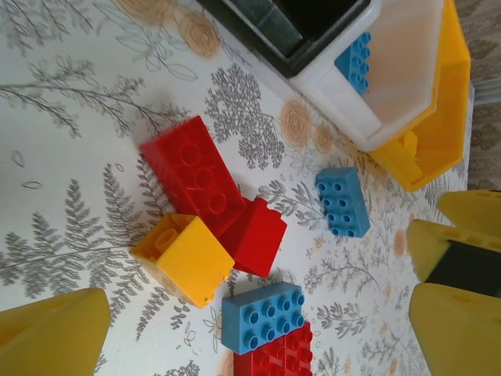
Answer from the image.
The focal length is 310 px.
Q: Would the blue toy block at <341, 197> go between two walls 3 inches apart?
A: yes
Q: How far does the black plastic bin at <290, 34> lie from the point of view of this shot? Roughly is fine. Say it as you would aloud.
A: eight inches
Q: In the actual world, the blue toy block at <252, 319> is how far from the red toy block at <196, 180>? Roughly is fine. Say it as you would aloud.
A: four inches
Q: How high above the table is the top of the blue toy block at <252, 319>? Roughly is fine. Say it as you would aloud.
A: one inch
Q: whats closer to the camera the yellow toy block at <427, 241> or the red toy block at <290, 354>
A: the yellow toy block
